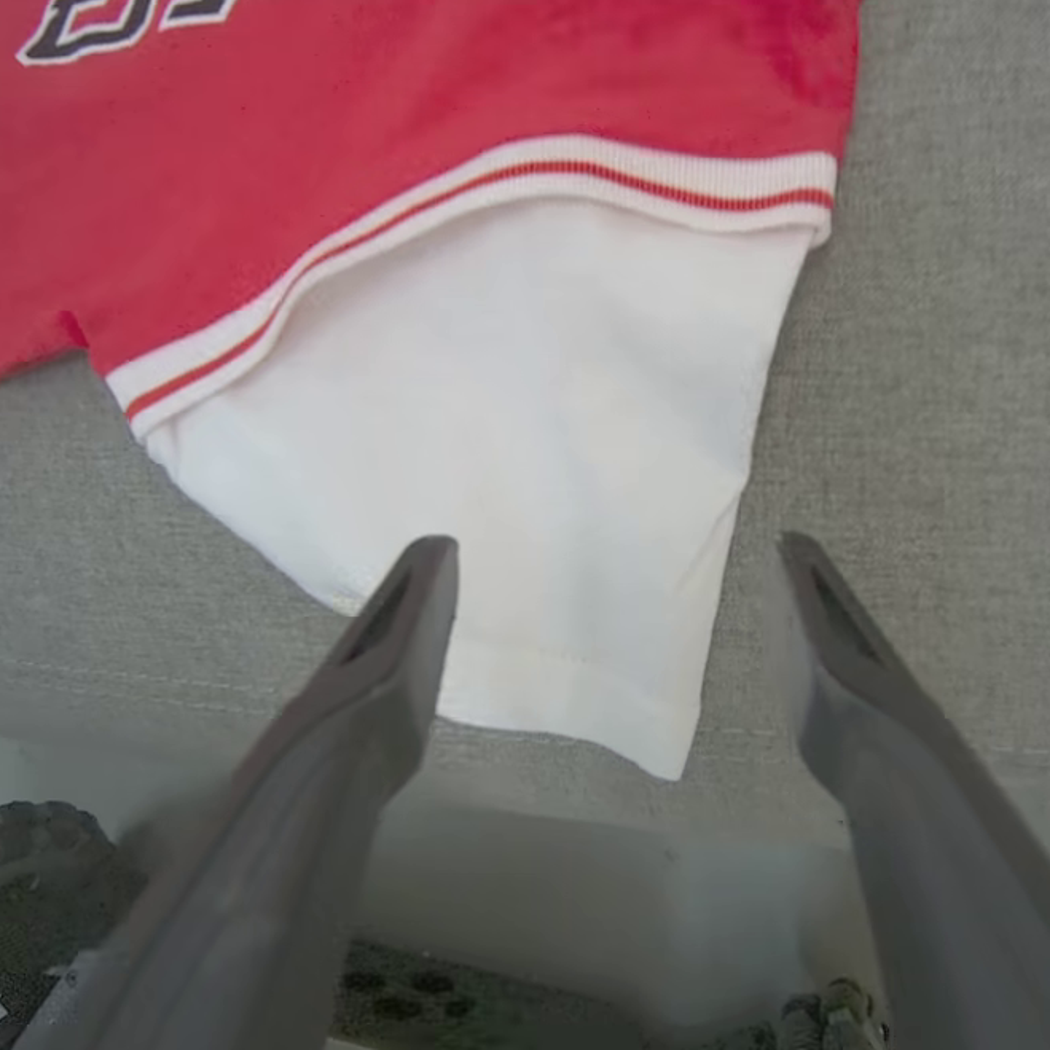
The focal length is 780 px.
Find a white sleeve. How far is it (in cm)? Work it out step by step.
Location: (512, 429)
Edge pixels: (241, 379), (736, 503)
Size in pixels = sqrt((736 - 241)**2 + (503 - 379)**2) = 510 px
Actual size ~ 10.9 cm
Depth = focal length * actual size / size in pixels = 780 * 10.9 / 510 = 16.7 cm
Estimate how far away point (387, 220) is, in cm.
15.3
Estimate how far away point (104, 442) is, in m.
0.187
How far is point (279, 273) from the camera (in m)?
0.162
